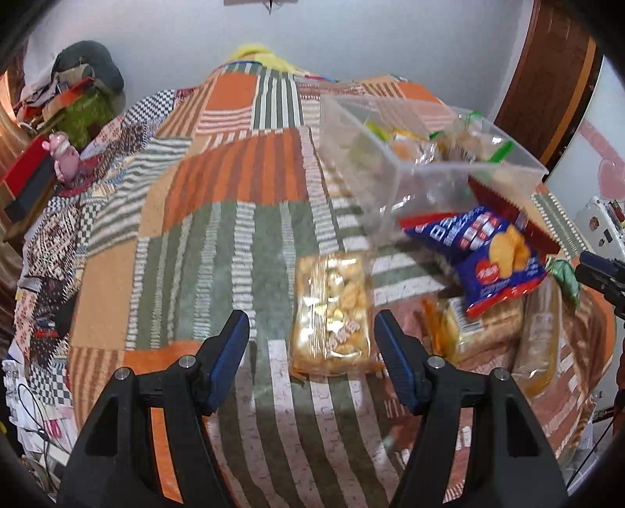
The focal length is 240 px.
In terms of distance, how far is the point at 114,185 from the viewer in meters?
0.414

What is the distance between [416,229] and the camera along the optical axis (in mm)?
164

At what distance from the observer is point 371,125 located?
22.2cm

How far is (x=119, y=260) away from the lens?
0.676ft

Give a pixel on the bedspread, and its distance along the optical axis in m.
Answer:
[218,242], 0.184 m

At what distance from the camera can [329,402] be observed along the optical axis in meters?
0.125

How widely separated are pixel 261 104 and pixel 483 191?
1.610 feet

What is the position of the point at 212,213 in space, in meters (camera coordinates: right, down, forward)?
(-0.090, -0.035, 0.199)

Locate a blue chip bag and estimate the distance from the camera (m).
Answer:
(488, 254), 0.120 m

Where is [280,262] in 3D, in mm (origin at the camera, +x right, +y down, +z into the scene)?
(-25, 7, 186)

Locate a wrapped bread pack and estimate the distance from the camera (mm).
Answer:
(484, 328), 120 mm

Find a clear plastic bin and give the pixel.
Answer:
(394, 183)

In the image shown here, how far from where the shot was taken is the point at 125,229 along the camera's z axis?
22.2 centimetres

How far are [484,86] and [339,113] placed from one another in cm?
227.0

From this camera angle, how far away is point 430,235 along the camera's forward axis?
15.5 centimetres

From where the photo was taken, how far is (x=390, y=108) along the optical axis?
9.61 inches

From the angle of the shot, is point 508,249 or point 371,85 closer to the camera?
point 508,249

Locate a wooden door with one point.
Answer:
(546, 79)

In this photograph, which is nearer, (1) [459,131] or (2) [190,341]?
(2) [190,341]

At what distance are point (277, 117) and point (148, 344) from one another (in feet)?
1.513

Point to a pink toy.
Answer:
(65, 158)

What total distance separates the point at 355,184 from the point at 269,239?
0.089 meters

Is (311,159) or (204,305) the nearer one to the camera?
(204,305)
